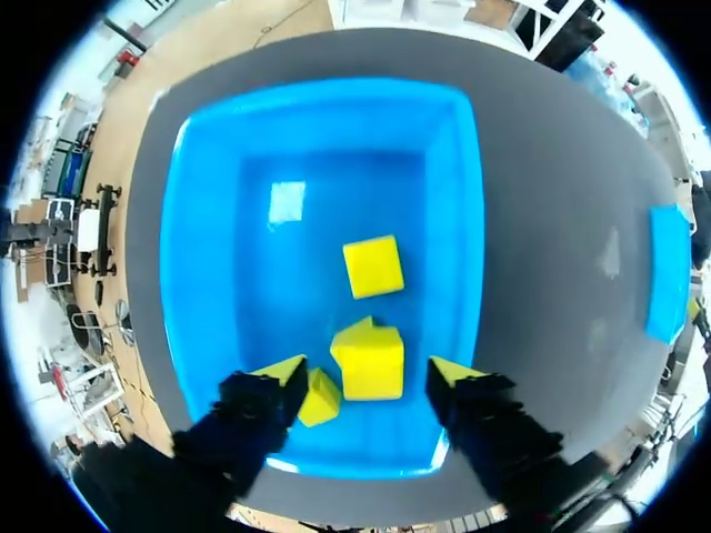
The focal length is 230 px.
For this image, determine the depth of pixel [332, 359].
A) 3 centimetres
B) 17 centimetres
C) 5 centimetres
D) 9 centimetres
Answer: B) 17 centimetres
Depth to pixel [257, 150], please.
A) 15 centimetres
B) 22 centimetres
C) 32 centimetres
Answer: A) 15 centimetres
Does the camera see pixel [354, 192] from a shorter distance than pixel [263, 371]?
A) No
B) Yes
Answer: A) No
Check if pixel [269, 400] is closer to camera than pixel [331, 390].
A) No
B) Yes
Answer: B) Yes
Give the depth of pixel [447, 330] relative to the camera.
A) 12 centimetres
B) 7 centimetres
Answer: A) 12 centimetres
Give the 3D distance separating pixel [331, 390] and pixel [269, 400].
A) 10 centimetres
B) 19 centimetres
Answer: A) 10 centimetres
